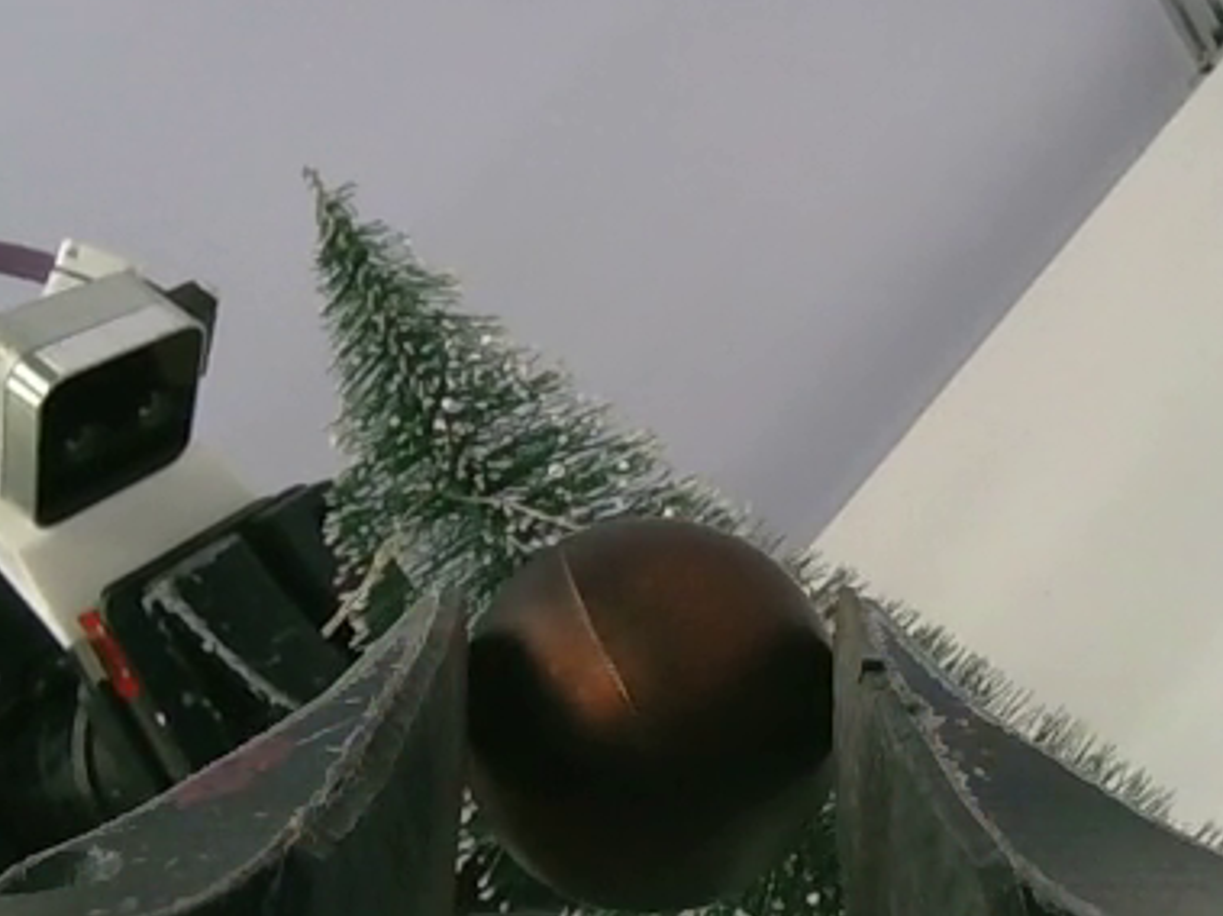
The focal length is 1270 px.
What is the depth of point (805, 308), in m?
0.795
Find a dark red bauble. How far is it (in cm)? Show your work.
Location: (646, 656)
Edges: (650, 520), (650, 911)
Apparent size = 911 - 520 = 391 px
True size ≈ 4.3 cm
Distance = focal length × true size / apparent size = 1270 × 4.3 / 391 = 14.0 cm
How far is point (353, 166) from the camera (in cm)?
66.2
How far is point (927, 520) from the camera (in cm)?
69.7
